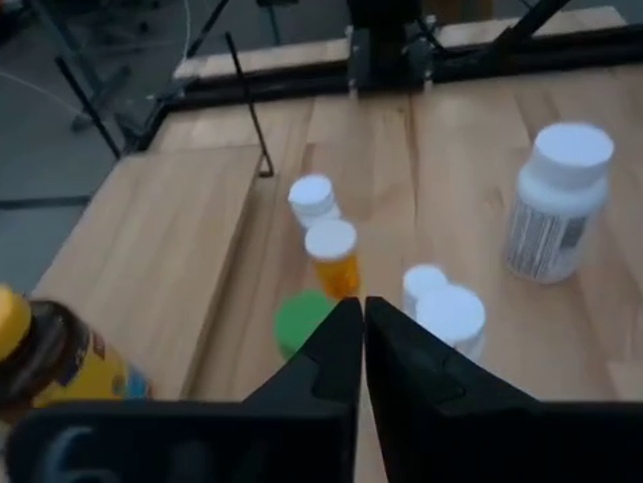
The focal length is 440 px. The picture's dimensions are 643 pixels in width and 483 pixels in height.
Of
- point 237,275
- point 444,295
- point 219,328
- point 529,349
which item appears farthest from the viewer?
point 237,275

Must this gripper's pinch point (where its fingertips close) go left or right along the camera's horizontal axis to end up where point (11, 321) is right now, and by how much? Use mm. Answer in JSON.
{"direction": "left", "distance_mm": 175}

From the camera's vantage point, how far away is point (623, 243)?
39.9 centimetres

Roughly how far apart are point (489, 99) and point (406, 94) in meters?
0.12

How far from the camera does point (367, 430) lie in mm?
330

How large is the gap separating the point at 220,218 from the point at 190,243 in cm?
4.1

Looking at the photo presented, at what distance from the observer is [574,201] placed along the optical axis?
1.026 ft

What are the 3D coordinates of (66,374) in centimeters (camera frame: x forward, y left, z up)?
(24.8, 14.6, -7.6)

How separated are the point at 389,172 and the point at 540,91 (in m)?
0.25

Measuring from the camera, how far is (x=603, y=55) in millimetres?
581

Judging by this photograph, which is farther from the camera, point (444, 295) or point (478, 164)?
point (478, 164)

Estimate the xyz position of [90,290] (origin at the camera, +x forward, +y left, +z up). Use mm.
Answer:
(417, 222, -47)

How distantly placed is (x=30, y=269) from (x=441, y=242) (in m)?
1.80

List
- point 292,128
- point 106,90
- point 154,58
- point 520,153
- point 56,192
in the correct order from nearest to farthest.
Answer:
point 520,153 → point 292,128 → point 56,192 → point 106,90 → point 154,58

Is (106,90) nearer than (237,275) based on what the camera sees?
No

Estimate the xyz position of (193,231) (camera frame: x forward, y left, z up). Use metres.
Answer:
(0.448, 0.131, 0.010)

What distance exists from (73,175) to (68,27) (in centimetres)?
114.7

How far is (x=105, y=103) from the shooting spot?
2.52 metres

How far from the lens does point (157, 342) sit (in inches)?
14.31

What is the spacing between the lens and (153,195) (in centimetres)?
49.8

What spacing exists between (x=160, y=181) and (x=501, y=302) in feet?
1.29

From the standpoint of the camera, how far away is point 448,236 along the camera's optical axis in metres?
0.44

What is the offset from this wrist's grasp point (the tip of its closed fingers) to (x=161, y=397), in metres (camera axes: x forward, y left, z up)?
(0.221, 0.134, -0.099)

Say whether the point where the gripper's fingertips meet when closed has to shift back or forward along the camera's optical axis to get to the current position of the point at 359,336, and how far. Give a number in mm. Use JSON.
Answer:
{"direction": "back", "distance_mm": 26}

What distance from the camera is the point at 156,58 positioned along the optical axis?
2845 millimetres

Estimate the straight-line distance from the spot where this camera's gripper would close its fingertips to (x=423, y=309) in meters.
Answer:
0.18

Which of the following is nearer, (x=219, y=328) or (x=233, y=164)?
(x=219, y=328)
